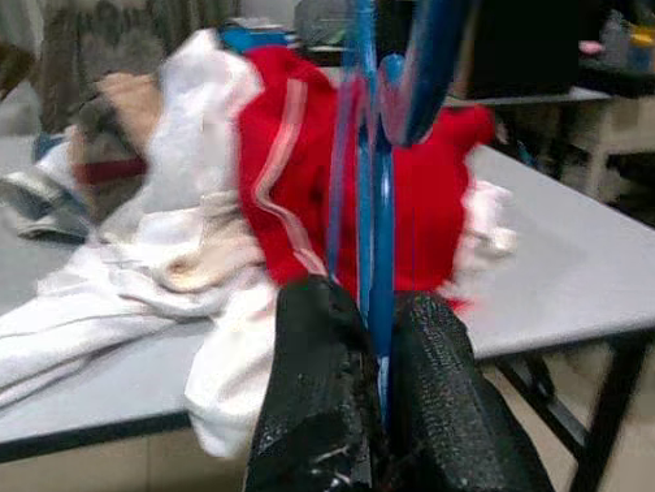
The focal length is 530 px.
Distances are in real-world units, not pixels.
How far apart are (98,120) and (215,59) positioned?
11.0 cm

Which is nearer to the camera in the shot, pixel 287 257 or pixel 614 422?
pixel 287 257

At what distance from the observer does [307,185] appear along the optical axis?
15.59 inches

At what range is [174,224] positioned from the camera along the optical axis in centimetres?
40.2

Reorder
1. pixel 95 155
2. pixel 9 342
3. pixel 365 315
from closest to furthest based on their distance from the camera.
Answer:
1. pixel 365 315
2. pixel 9 342
3. pixel 95 155

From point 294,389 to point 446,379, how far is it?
1.9cm

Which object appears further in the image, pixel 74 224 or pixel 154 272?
pixel 74 224

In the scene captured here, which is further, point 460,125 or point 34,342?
point 460,125

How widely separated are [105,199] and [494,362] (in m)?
0.317

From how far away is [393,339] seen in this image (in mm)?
80

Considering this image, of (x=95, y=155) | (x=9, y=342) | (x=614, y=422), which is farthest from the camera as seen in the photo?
(x=614, y=422)

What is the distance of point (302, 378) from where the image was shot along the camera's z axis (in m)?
0.065

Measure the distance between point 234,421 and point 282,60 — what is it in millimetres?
355

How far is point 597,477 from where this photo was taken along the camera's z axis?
581 mm

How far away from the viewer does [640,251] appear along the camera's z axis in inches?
18.31

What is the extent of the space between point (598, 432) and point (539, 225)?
234mm

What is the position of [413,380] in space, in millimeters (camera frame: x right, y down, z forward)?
(11, 18, 69)

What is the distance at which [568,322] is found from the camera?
37.5 cm

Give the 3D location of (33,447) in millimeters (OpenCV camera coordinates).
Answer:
(-155, 106, 275)

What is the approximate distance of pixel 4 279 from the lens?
0.428 meters

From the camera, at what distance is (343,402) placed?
61mm

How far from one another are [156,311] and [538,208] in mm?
389

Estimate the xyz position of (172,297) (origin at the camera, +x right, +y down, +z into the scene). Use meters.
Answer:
(-0.107, 0.036, 0.364)
